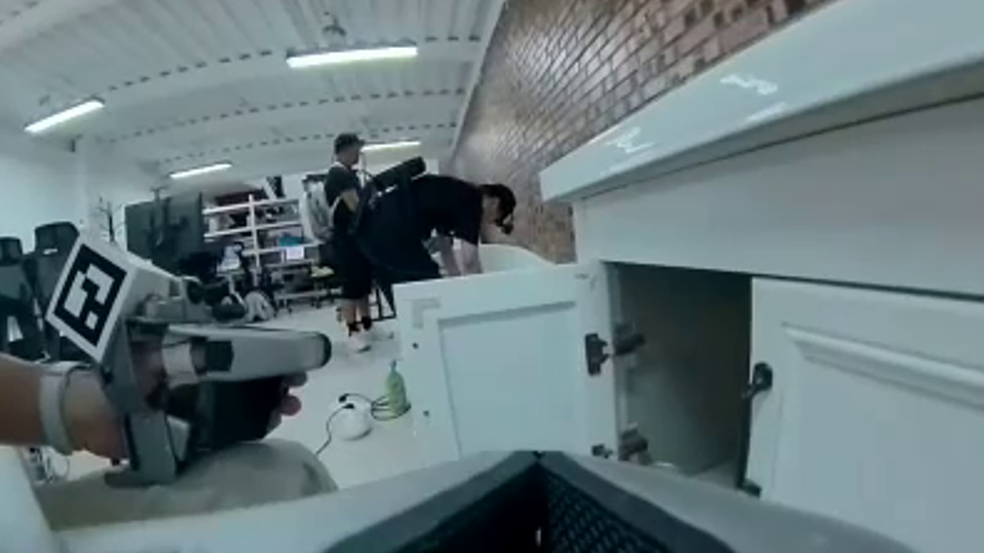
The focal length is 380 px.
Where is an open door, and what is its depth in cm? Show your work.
Pixel: (501, 359)
Endpoints: (401, 370), (609, 356)
Apparent span = sqrt((609 - 401)**2 + (370 - 356)**2) = 208 px
Actual span ~ 29.1 cm
Depth = focal length * actual span / apparent span = 380 * 29.1 / 208 = 53.2 cm
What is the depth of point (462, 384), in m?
0.49
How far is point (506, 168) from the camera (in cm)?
291.8
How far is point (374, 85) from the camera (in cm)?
419.8
